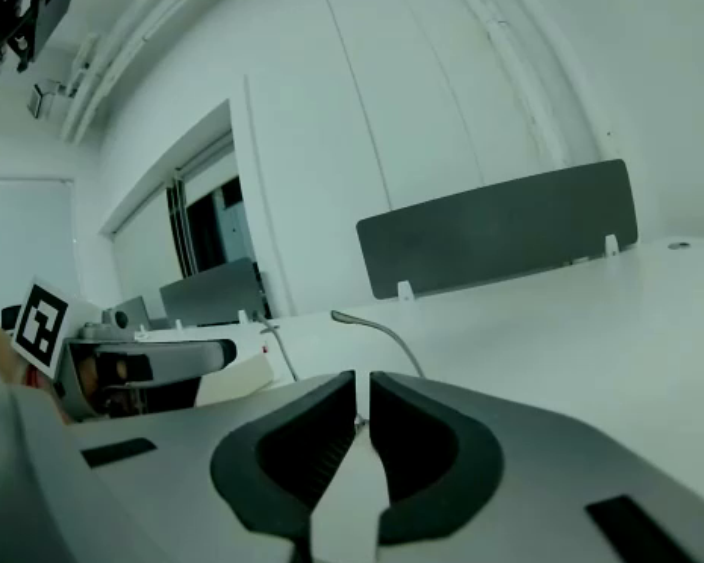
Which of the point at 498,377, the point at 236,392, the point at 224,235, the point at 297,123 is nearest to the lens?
the point at 498,377

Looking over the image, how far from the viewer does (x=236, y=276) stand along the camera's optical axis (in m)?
0.86

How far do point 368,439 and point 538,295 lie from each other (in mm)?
433

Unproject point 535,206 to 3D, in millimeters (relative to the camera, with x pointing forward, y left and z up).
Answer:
(470, -470, 183)

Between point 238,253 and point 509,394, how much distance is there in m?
1.37

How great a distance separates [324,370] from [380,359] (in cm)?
9.8

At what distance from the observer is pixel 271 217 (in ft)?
2.85

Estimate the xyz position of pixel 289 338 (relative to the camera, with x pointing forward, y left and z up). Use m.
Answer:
(0.594, 0.164, -0.152)

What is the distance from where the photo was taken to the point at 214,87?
84.7cm

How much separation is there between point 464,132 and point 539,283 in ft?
1.68

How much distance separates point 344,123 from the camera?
0.71m

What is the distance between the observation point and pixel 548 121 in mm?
431

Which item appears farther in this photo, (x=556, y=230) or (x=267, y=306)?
(x=267, y=306)

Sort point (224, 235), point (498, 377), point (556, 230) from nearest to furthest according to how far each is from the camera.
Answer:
point (498, 377), point (556, 230), point (224, 235)

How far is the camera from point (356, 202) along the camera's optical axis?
2.467 ft

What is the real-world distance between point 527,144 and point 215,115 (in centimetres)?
138.2

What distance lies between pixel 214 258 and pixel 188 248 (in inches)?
9.03

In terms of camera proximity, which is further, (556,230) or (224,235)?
(224,235)

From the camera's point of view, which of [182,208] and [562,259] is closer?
[562,259]

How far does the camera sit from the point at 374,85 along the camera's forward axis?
2.109 feet

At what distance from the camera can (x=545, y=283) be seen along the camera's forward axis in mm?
439

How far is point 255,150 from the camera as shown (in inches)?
32.65

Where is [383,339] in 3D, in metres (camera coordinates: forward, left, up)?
(0.439, -0.061, -0.114)
